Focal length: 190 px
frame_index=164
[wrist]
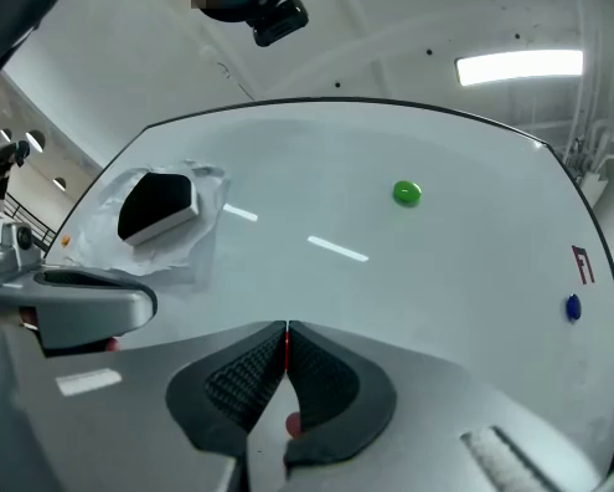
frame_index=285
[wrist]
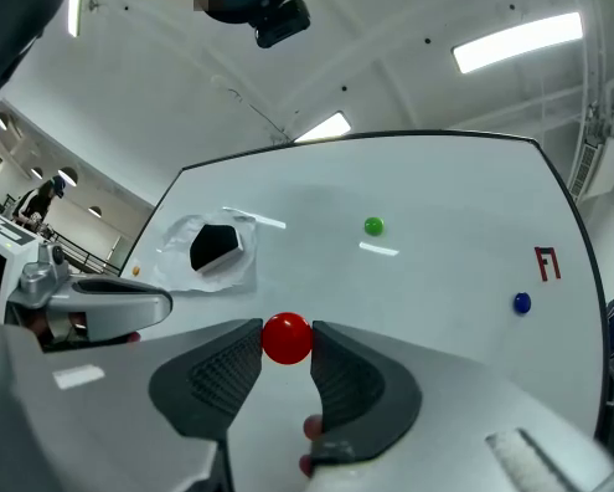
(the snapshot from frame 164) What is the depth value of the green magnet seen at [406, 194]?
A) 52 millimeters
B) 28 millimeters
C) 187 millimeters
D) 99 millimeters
C
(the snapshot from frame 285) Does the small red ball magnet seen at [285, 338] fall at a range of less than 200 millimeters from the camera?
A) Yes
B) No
A
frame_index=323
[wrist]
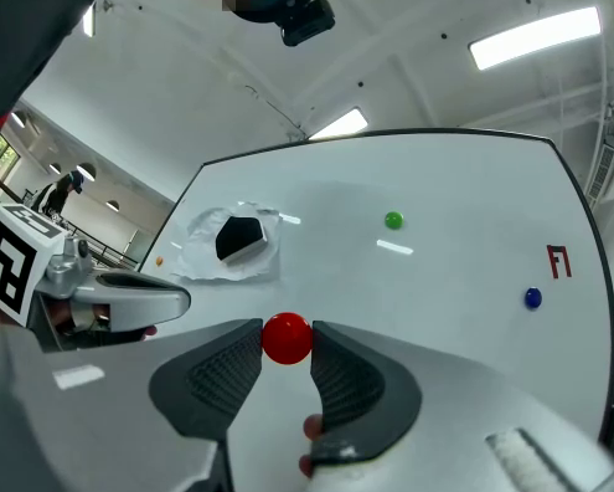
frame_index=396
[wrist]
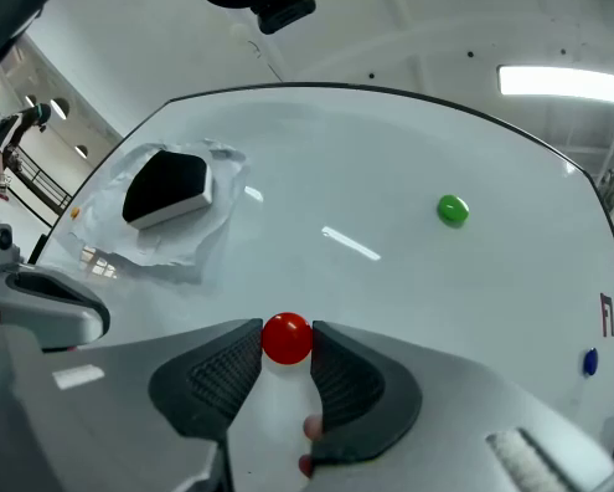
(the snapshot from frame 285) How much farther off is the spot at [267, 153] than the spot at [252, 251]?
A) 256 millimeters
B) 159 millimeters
B
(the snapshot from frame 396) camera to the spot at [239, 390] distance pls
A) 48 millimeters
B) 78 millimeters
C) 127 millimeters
B
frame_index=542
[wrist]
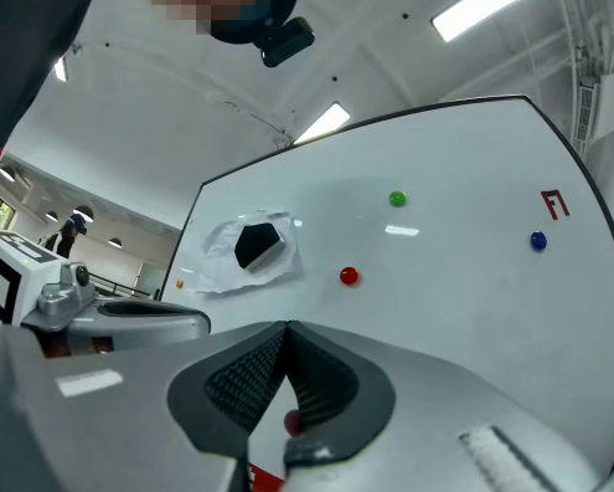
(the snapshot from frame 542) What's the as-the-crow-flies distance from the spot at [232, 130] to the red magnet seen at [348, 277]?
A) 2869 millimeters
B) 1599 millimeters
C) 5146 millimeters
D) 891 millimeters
A
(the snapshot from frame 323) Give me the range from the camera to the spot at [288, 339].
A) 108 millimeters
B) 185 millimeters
A
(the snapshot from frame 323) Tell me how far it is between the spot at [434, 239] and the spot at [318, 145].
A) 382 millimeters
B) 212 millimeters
A
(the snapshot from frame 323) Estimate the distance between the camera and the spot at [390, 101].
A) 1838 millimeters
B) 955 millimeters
A
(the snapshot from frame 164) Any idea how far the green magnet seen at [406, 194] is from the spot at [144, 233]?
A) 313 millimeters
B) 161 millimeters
A
